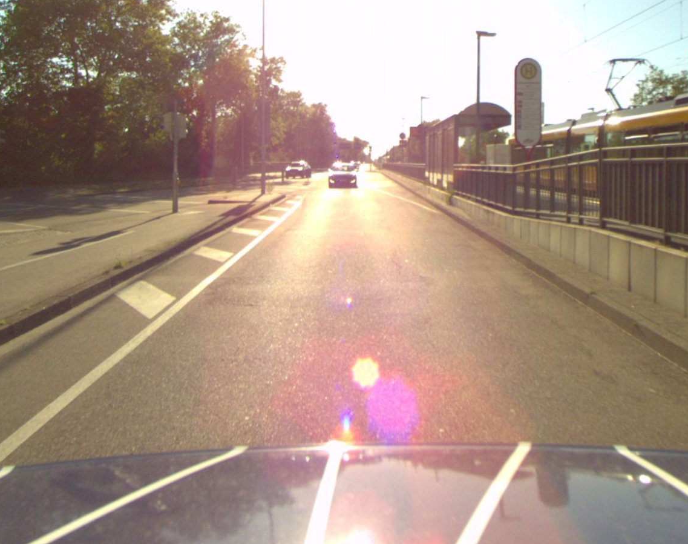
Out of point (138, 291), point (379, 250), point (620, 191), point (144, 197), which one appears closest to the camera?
point (620, 191)

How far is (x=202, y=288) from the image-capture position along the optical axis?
757cm

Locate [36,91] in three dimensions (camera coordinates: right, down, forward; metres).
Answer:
(-18.13, -10.46, 30.74)

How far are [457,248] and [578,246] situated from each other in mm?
3512

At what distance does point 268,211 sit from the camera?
18.6 meters

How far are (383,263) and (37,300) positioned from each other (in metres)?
4.88

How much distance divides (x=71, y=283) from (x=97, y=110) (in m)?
31.2

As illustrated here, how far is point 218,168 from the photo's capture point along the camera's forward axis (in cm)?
5230

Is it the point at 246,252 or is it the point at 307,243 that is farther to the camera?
the point at 307,243

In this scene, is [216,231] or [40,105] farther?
[40,105]

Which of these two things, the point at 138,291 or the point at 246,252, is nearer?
the point at 138,291

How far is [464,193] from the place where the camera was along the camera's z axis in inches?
625

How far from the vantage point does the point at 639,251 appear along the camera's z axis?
19.2ft

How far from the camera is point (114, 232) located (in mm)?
13311

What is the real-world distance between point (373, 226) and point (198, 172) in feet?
122

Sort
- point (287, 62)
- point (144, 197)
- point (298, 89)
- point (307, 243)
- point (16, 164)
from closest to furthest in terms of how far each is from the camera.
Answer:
1. point (307, 243)
2. point (144, 197)
3. point (16, 164)
4. point (298, 89)
5. point (287, 62)

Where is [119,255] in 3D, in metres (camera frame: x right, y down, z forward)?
(-3.89, -0.32, 9.58)

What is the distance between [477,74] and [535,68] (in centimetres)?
428

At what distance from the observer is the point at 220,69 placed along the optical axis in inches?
1688

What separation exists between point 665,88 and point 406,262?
2193 inches

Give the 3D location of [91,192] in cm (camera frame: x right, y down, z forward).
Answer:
(-1295, -406, 2776)

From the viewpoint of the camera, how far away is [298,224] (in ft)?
48.6

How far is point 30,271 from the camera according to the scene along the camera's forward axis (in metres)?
8.38
